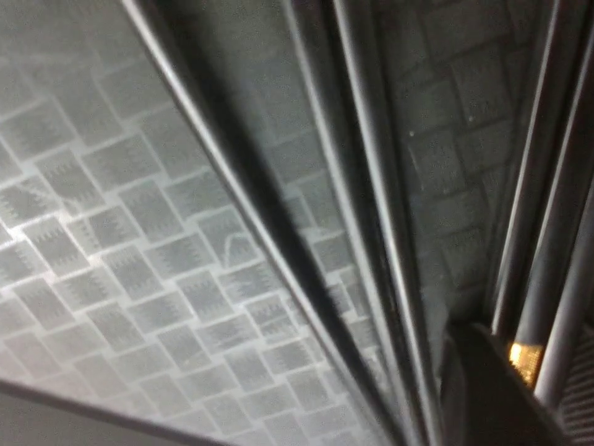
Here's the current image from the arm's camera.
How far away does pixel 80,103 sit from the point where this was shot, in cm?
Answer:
approximately 9.9 centimeters
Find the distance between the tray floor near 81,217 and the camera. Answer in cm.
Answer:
approximately 11.0 centimeters
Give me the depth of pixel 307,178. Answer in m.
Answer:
approximately 0.104 meters
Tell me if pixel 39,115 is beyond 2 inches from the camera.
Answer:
yep
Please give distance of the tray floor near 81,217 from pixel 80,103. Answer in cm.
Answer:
approximately 2.3 centimeters
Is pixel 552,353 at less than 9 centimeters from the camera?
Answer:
nope
